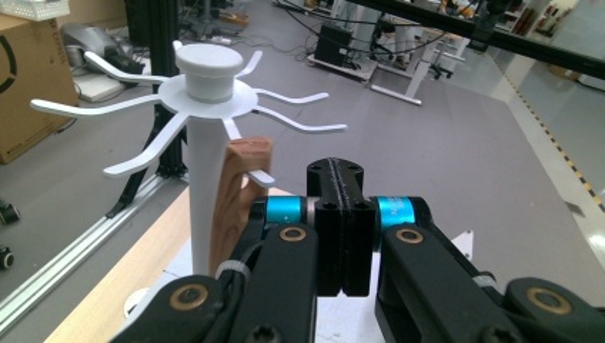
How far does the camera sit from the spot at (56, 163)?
Its depth is about 56.8 in.
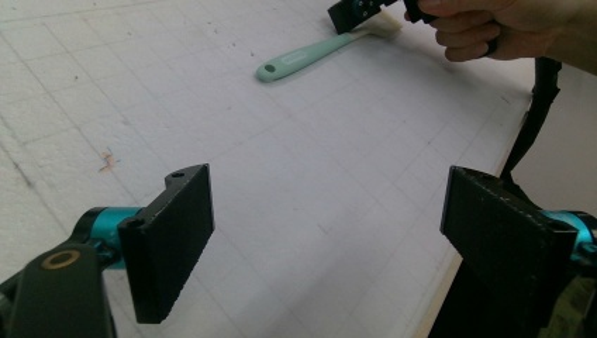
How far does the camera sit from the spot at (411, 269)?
Its depth is about 6.1 in.
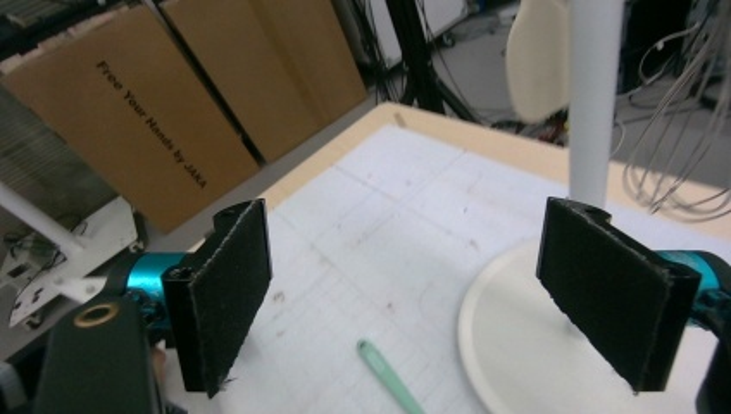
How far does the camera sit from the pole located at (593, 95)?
Its depth is about 6.7 in.
